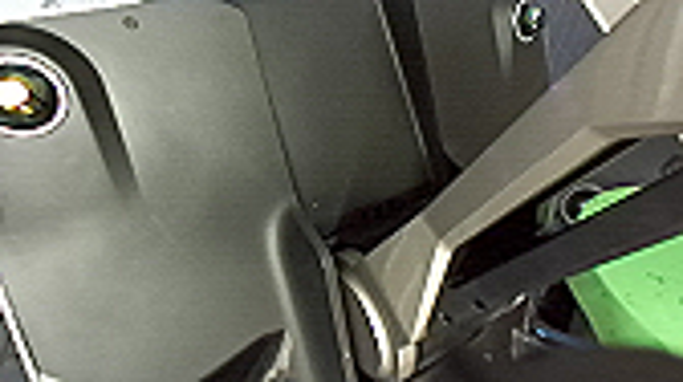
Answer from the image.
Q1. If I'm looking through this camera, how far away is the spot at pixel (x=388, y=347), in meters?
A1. 0.293 meters.

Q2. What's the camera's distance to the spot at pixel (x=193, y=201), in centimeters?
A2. 30.0 centimeters.

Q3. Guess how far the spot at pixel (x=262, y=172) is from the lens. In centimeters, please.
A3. 32.4 centimeters.

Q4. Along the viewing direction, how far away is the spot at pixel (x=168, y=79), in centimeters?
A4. 28.7 centimeters.

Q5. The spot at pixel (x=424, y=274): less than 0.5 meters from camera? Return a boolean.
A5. True

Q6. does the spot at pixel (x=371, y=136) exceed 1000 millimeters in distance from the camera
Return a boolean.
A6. False

